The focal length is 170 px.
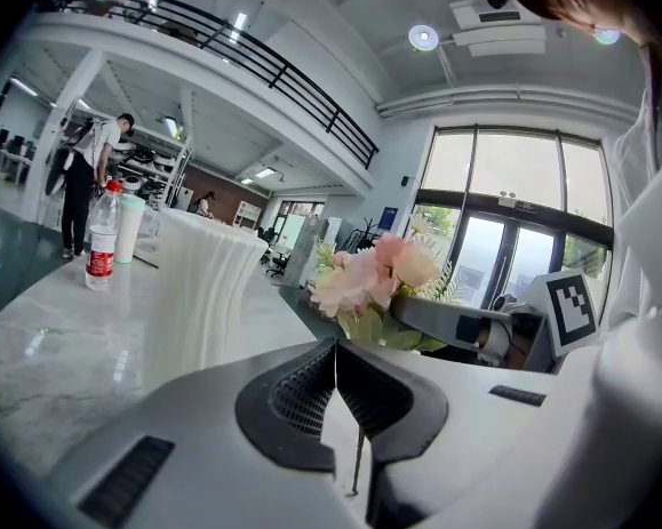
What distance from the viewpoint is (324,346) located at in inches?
3.87

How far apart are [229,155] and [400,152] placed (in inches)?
178.34

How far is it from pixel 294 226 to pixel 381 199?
266.5 centimetres

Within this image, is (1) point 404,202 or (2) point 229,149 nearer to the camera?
(1) point 404,202

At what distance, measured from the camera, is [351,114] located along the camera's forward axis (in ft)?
9.806

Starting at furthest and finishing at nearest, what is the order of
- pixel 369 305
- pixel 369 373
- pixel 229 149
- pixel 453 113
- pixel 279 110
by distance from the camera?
pixel 229 149
pixel 453 113
pixel 279 110
pixel 369 305
pixel 369 373

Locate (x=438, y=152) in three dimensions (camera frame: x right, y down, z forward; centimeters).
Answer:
(233.7, -242.2, 296.2)

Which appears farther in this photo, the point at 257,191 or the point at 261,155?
the point at 257,191

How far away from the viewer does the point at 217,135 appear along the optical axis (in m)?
2.905

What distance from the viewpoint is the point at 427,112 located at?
2865 mm

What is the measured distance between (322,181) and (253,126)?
83.41 inches

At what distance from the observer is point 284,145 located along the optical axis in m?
2.705

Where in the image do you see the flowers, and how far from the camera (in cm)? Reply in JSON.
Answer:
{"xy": [373, 278], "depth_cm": 14.7}

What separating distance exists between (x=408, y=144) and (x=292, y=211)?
12.241ft

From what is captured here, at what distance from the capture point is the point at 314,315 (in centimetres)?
261.6

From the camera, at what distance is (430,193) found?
2.922 meters

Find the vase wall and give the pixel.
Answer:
(201,289)

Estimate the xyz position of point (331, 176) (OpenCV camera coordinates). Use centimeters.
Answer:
(-0.3, -188.2, 342.8)

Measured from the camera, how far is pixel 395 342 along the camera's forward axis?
15.2 centimetres
